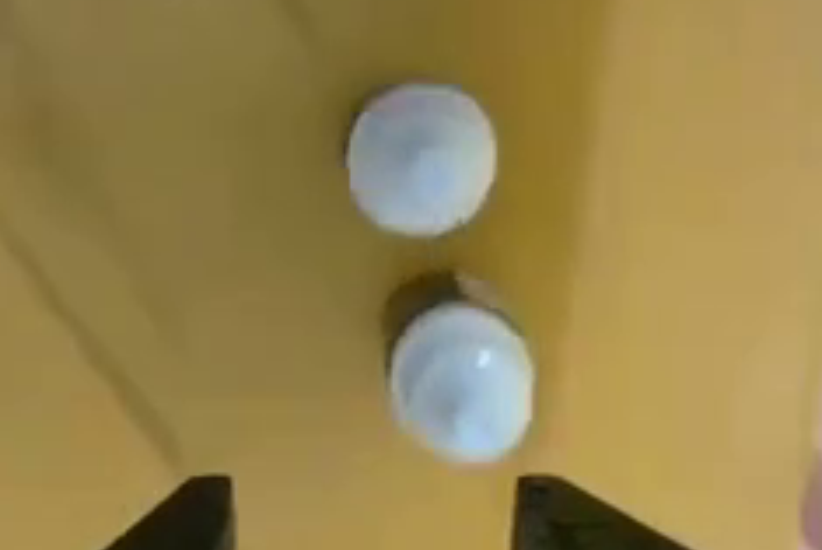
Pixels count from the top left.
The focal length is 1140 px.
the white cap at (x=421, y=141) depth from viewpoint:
5 inches.
